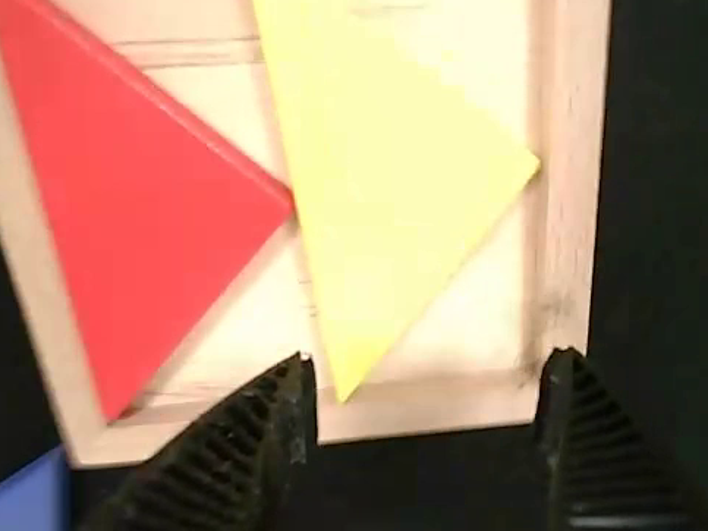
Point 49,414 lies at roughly 163 mm from the camera.
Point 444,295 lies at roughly 156 mm from the camera.
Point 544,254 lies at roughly 153 mm from the camera.
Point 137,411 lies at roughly 162 mm from the camera.
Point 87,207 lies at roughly 140 mm from the camera.
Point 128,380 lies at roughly 155 mm from the camera.
